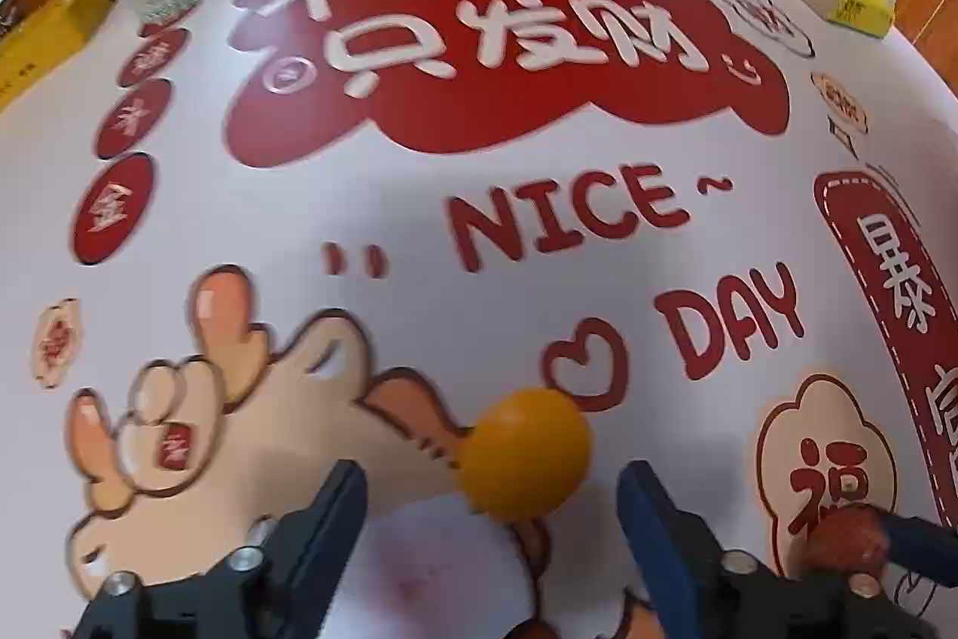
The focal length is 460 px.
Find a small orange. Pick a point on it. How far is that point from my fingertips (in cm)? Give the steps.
Where the fingertips would meet: pixel (484, 472), depth ~ 13.1 cm
Small orange: pixel (524, 457), depth ~ 10.8 cm
Forward = object depth - fingertip depth = 10.8 - 13.1 = -2.3 cm
Right of the fingertips ~ 0.9 cm
Down from the fingertips ~ -1.0 cm
Straight-line distance = sqrt(forward**2 + right**2 + down**2) = sqrt((-2.3)**2 + 0.9**2 + (-1.0)**2) = 2.7 cm
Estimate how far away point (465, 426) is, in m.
0.135
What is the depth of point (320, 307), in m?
0.145
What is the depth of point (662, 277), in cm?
15.6
